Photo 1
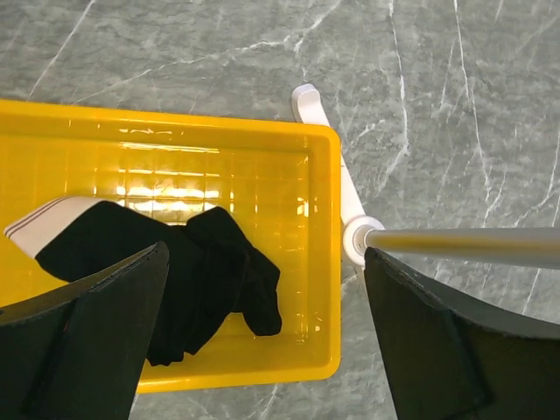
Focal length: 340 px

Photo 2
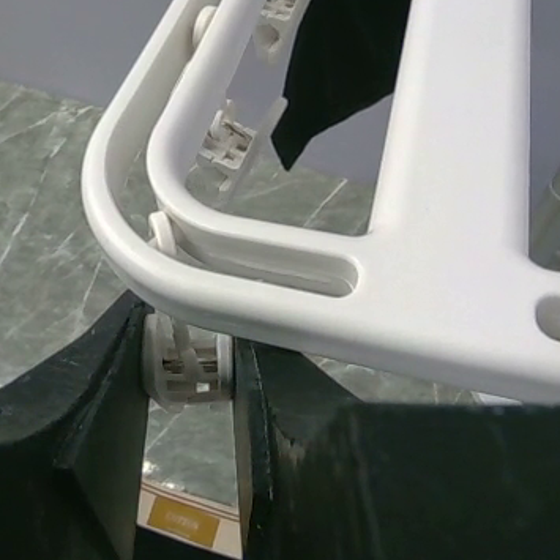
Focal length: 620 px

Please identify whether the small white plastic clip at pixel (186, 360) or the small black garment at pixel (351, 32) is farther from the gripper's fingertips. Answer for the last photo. The small black garment
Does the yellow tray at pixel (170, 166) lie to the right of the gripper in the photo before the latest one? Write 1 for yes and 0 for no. 0
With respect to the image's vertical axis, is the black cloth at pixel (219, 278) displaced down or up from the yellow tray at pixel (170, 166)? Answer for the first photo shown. Down
